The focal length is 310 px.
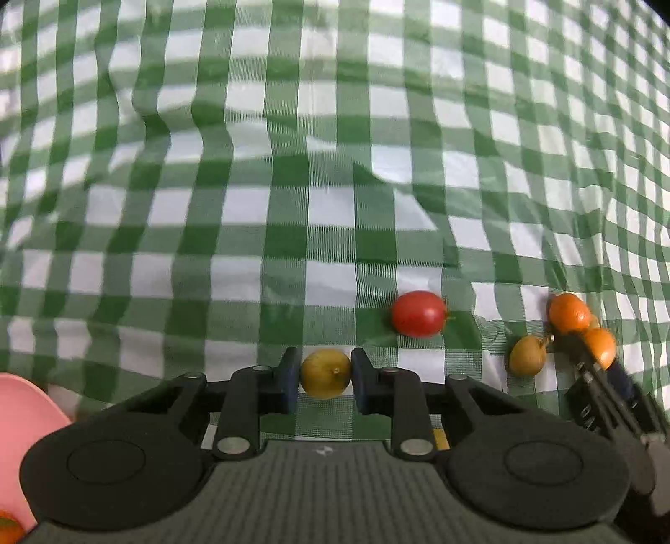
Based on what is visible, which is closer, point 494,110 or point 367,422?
point 367,422

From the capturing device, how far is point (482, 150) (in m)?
0.238

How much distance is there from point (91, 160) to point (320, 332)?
0.861 ft

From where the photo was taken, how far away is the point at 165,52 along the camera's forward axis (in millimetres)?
197

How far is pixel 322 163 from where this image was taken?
0.713 ft

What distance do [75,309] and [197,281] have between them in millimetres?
102

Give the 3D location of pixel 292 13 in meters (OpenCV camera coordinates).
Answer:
(-0.030, -0.235, 0.199)

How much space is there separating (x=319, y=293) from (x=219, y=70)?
0.691 ft

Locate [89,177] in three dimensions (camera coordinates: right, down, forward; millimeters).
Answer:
(-213, -91, 209)

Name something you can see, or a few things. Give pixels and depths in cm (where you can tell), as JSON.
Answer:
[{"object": "green-checked cloth", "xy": [335, 209], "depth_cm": 21.3}, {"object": "yellow fruit", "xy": [325, 377], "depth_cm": 12.1}, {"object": "brownish fruit", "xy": [527, 355], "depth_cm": 17.9}, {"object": "orange fruit", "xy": [9, 529]}, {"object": "red tomato", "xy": [419, 313], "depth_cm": 17.9}, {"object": "pink bowl", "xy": [25, 417]}]

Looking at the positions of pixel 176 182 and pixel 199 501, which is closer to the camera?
pixel 199 501

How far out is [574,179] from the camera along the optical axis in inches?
9.32

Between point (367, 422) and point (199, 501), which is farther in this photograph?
point (367, 422)

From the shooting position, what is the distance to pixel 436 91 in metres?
0.236

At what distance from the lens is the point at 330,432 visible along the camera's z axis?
16.4cm

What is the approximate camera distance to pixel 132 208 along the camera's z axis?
205 millimetres

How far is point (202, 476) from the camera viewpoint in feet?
0.155

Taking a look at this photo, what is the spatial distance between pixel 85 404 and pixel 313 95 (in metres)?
0.293
